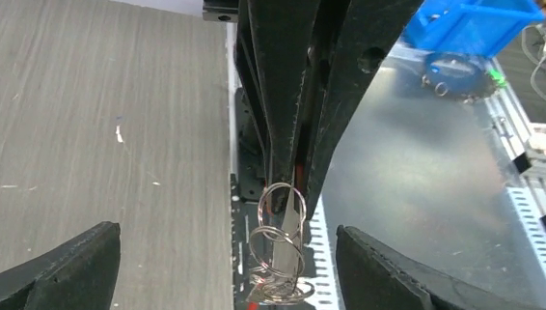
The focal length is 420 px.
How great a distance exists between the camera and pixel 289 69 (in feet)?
0.46

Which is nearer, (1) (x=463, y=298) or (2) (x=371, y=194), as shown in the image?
(1) (x=463, y=298)

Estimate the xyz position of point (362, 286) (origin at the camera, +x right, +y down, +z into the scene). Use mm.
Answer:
(25, 37, 119)

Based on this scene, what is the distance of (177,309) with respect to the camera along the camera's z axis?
1.423 feet

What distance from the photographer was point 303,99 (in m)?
0.15

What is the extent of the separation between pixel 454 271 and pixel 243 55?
51.3 cm

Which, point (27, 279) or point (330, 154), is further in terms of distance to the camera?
point (330, 154)

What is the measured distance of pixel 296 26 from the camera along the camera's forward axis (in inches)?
4.98

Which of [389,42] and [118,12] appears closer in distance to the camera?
[389,42]

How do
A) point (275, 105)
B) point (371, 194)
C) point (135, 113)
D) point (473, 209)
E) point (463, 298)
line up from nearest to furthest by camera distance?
point (463, 298) → point (275, 105) → point (135, 113) → point (371, 194) → point (473, 209)

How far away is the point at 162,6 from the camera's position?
72.8 centimetres

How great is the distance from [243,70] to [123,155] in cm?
38.5

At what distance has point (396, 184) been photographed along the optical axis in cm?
64.0

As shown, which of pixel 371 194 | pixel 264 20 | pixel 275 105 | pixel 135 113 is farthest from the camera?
pixel 371 194

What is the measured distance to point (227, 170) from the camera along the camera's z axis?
561 millimetres

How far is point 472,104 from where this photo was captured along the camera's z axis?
82.2 centimetres

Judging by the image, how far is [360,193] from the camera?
0.61 metres

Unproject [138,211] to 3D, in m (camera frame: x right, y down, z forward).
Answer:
(-0.162, 0.068, 0.485)

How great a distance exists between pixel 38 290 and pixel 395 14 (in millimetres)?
117

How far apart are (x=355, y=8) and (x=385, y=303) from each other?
3.14 inches

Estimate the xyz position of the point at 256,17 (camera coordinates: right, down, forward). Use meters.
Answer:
(-0.005, -0.040, 0.123)

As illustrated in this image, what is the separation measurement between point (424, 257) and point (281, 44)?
51.8cm

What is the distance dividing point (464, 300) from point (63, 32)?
0.68 m
